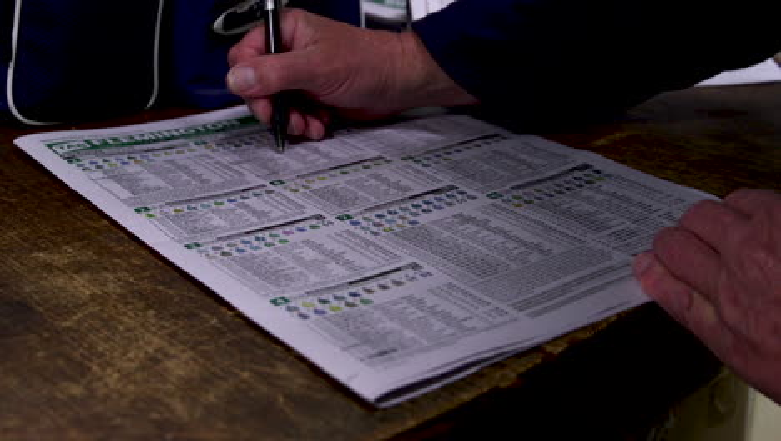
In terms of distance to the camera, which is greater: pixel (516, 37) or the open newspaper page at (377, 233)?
pixel (516, 37)
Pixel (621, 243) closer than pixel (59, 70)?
yep
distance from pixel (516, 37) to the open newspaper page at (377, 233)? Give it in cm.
around 23.0 centimetres
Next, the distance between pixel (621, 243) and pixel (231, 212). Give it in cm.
around 24.0 centimetres
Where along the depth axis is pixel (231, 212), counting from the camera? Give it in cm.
around 80.5 centimetres
